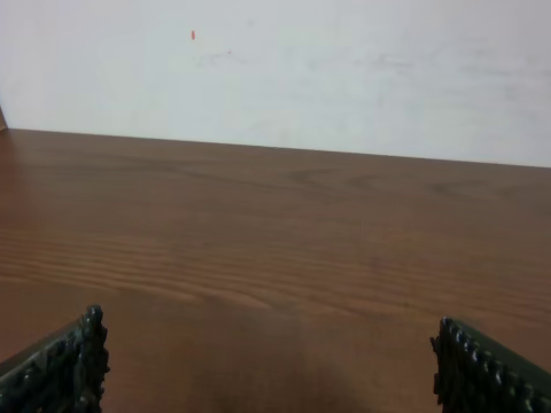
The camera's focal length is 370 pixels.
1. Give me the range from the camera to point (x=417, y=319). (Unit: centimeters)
Estimated at 31.3 centimeters.
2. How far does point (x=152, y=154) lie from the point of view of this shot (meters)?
Looks like 0.577 meters.
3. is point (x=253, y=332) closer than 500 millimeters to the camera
yes
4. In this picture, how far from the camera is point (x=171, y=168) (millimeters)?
About 540 millimeters.
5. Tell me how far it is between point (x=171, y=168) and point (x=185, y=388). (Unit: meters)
Roughly 0.349 meters.
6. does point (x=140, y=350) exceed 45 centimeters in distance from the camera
no
